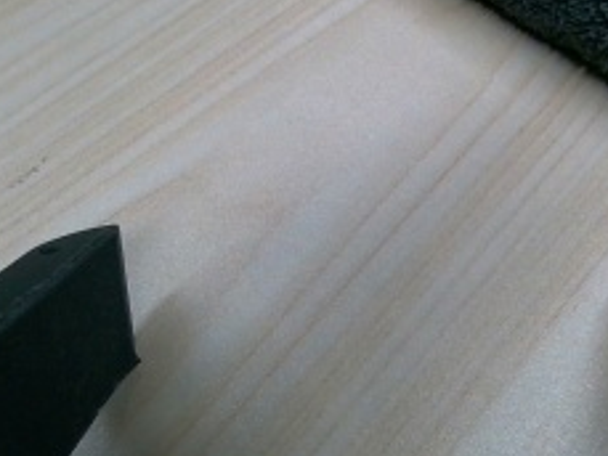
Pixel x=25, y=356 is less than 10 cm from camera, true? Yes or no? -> yes
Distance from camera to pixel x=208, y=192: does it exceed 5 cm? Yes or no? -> yes
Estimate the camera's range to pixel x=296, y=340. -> In camera coordinates, pixel x=296, y=340 has a depth of 9.9 cm.
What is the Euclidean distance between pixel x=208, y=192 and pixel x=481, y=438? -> The real-world distance between pixel x=208, y=192 and pixel x=481, y=438 is approximately 6.6 cm.
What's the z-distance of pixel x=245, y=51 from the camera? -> The photo places pixel x=245, y=51 at a depth of 12.7 cm.
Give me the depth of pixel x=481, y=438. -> The estimated depth of pixel x=481, y=438 from the camera is 9.0 cm.
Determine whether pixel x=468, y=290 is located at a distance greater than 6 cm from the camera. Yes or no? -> yes
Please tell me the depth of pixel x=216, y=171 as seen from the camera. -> In this image, the depth of pixel x=216, y=171 is roughly 11.5 cm.
